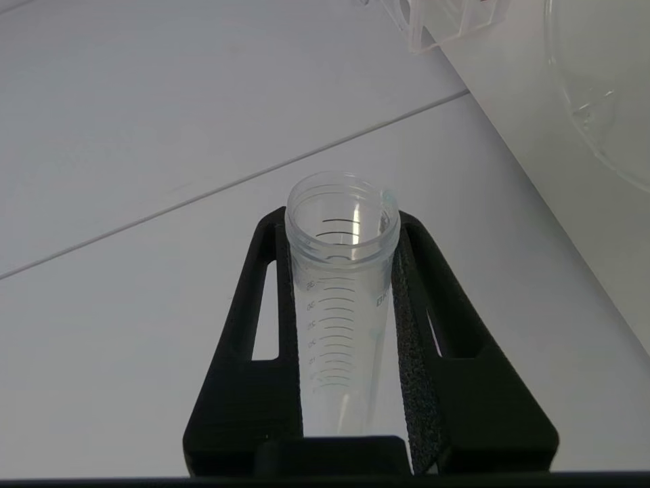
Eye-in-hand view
Tell me the distance between the camera and the point at <265, 96>. Answer in a sentence.

Measured from the camera, the point at <265, 96> is 450 mm away.

What is the depth value of the point at <184, 337>? Answer in a sentence.

The point at <184, 337> lies at roughly 376 mm from the camera.

Tell me how far into the scene the point at <84, 96> sits, measured from the camera. Answer in a sentence.

Seen from the camera, the point at <84, 96> lies at a depth of 470 mm.

Give me the range from the camera to the point at <95, 172>. Answer in a sentence.

Measured from the camera, the point at <95, 172> is 438 mm away.

Which is the more faraway one, the point at <87, 283> or the point at <192, 55>? Answer in a sentence.

Of the point at <87, 283> and the point at <192, 55>, the one sitting further away is the point at <192, 55>.

Guess how far the point at <443, 72> is from the lens. Answer in a sentence.

The estimated depth of the point at <443, 72> from the camera is 443 mm.

Based on this photo, what's the distance between the point at <443, 72> and the point at <95, 172>? Answer in a sentence.

The actual distance between the point at <443, 72> and the point at <95, 172> is close to 370 mm.

